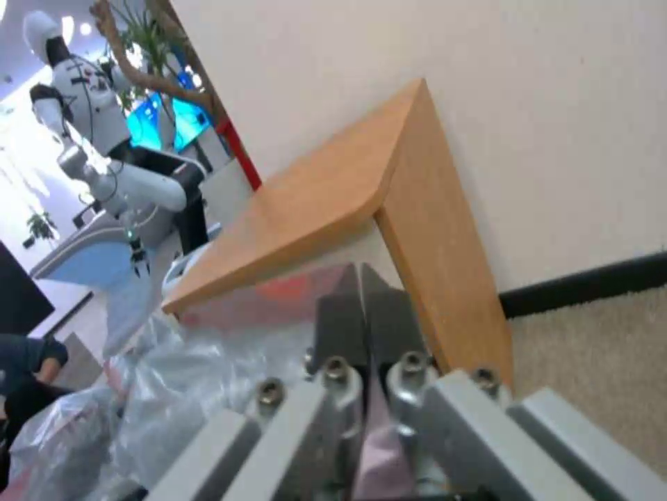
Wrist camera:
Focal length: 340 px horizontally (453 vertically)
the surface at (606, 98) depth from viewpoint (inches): 20.4
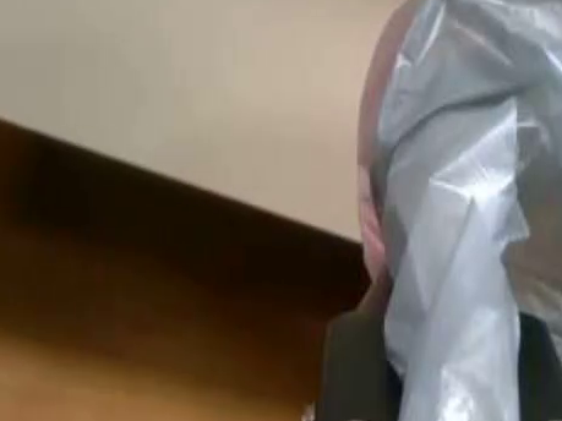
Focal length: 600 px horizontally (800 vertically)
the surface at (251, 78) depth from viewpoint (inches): 11.9
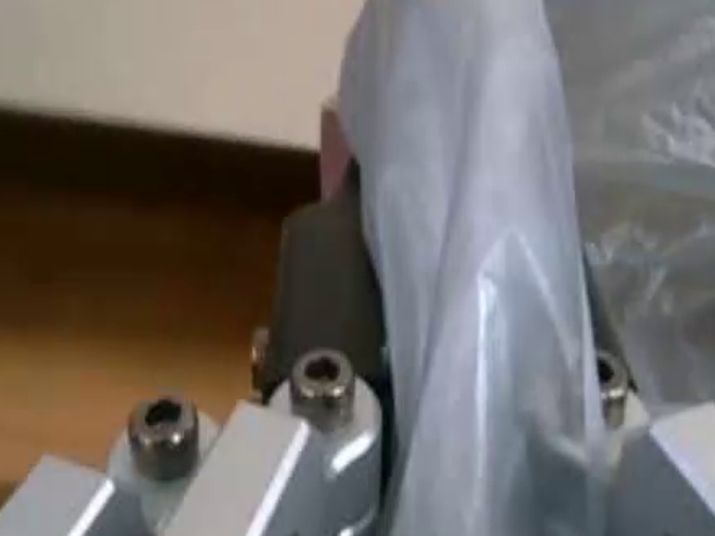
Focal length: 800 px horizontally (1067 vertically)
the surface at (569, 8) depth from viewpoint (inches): 5.1
